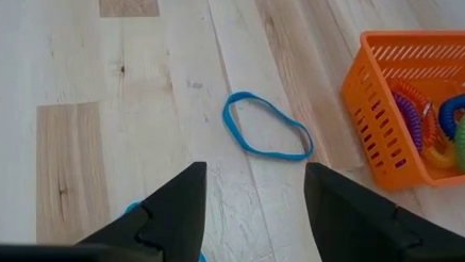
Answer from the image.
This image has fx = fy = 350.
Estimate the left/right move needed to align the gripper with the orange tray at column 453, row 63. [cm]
18.5 to the right
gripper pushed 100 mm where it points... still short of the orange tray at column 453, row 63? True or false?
True.
